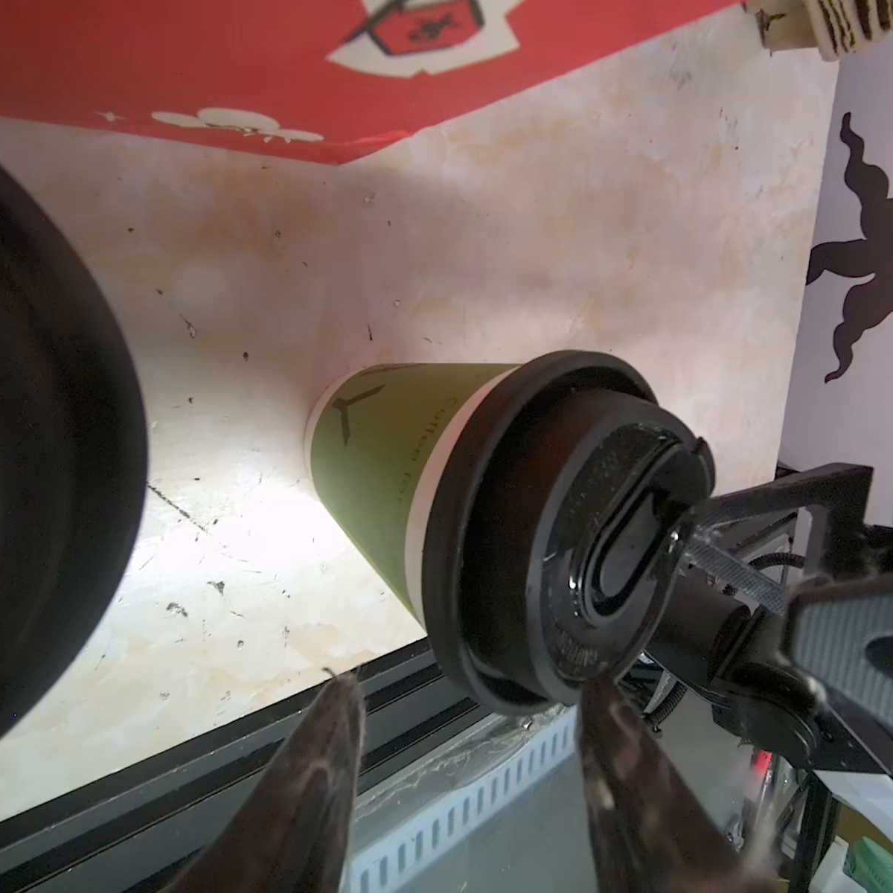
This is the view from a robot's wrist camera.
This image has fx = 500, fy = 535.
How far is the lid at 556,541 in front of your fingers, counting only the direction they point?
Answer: About 2cm, forward only.
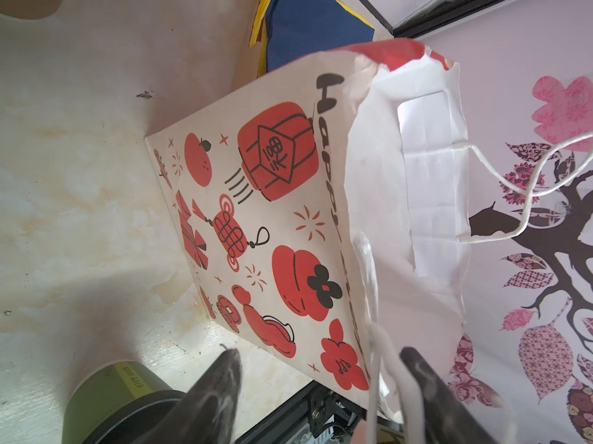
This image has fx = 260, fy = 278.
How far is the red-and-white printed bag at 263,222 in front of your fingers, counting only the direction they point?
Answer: About 10cm, forward only.
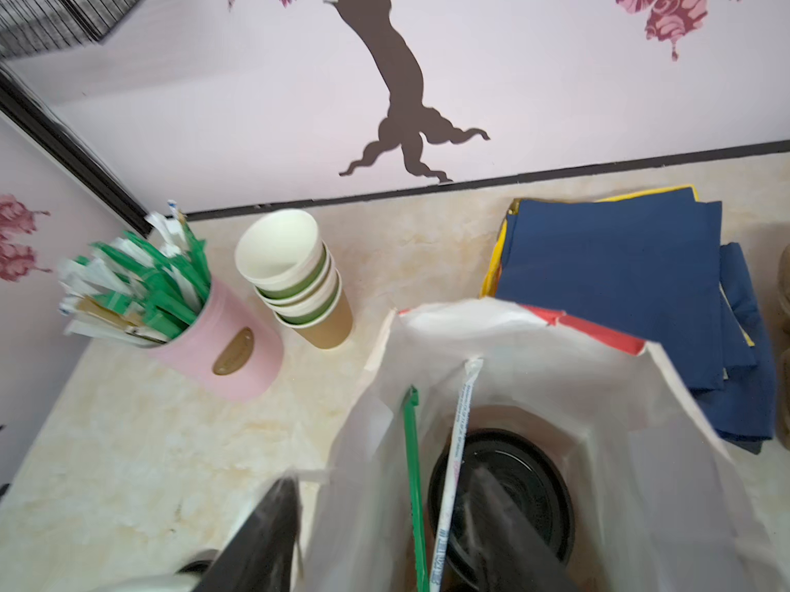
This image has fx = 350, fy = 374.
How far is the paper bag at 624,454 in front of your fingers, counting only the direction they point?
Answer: About 5cm, forward only.
